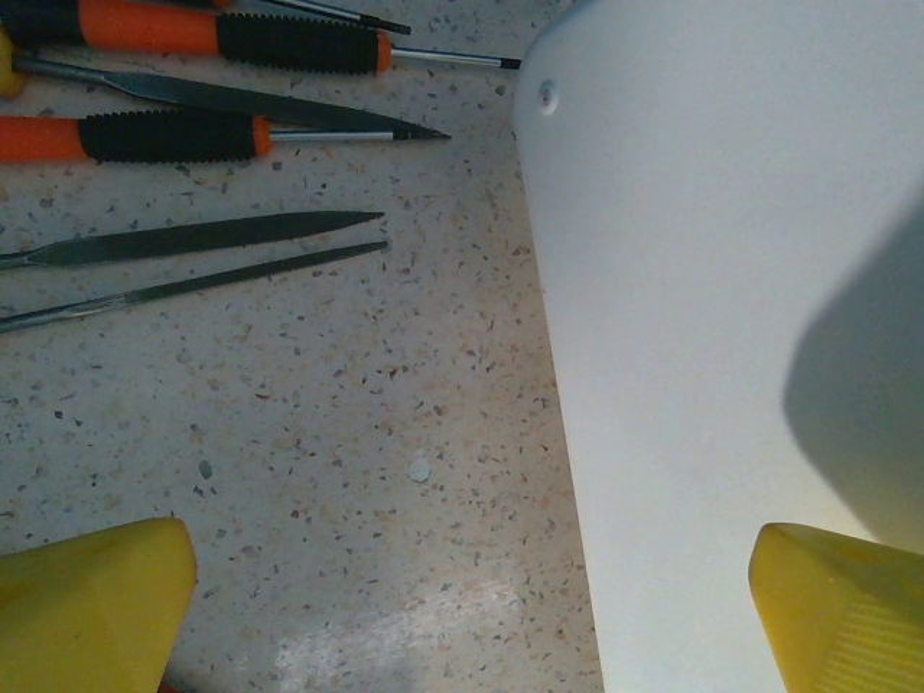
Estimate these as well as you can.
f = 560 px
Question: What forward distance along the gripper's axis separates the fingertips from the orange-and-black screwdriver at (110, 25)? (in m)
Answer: About 0.094 m.

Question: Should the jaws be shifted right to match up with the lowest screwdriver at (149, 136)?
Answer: Nope

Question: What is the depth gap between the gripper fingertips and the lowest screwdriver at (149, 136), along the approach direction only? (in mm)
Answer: Something like 87 mm.

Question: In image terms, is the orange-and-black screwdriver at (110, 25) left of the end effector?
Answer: Yep

